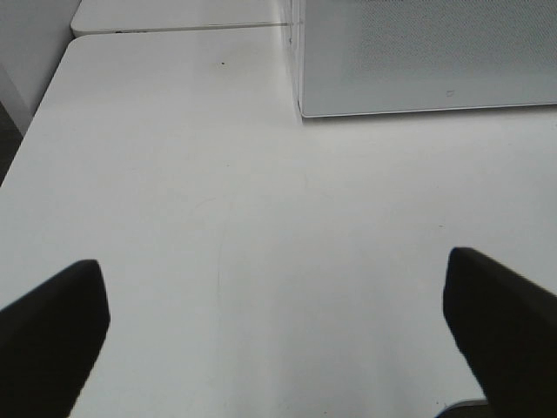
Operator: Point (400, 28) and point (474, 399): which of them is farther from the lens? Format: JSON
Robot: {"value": "point (400, 28)"}
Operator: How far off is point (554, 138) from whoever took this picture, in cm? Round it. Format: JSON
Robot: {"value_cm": 51}
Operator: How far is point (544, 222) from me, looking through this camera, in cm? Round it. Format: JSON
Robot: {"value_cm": 43}
